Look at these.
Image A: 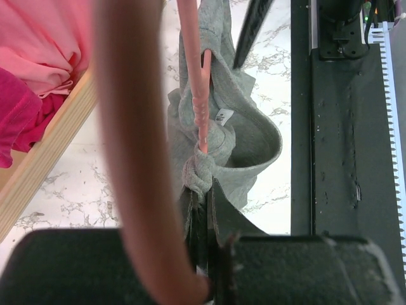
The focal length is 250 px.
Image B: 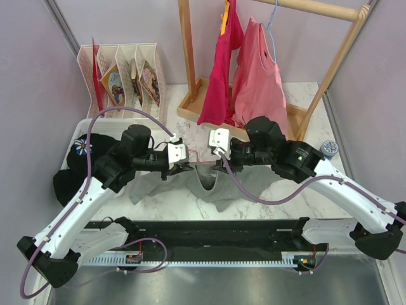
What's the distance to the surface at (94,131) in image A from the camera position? Approx. 47.0cm
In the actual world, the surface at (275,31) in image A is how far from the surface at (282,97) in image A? Approx. 14.2cm
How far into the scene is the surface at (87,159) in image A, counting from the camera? Approx. 45.7cm
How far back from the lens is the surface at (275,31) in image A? Approx. 47.1cm
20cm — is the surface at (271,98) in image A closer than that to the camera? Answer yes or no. No
